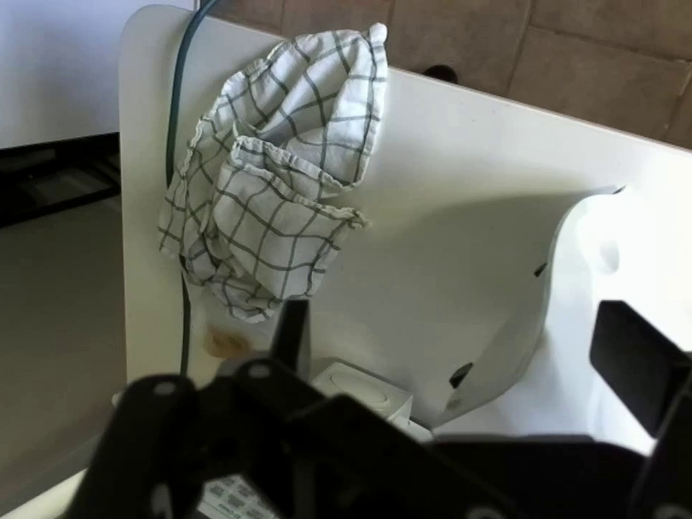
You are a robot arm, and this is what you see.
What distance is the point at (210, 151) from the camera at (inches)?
23.1
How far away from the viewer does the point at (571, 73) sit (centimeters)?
105.3
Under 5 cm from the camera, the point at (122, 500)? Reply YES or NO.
NO
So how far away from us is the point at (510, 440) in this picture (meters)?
0.096
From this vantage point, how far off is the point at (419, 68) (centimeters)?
121.6
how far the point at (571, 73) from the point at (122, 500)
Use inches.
45.6
